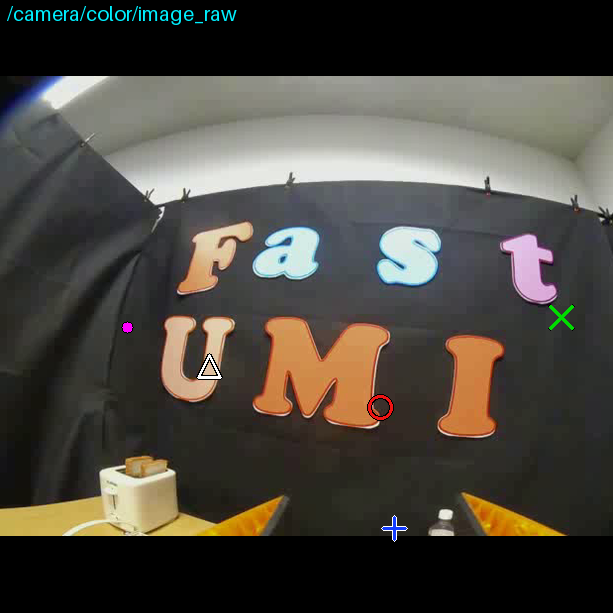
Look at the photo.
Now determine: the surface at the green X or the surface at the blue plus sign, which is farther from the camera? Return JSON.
{"value": "surface at the green X"}
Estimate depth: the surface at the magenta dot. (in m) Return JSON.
{"value_m": 1.151}
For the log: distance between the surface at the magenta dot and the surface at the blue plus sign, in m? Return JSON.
{"value_m": 1.203}
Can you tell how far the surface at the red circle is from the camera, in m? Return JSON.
{"value_m": 0.741}
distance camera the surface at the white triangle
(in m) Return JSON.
{"value_m": 0.948}
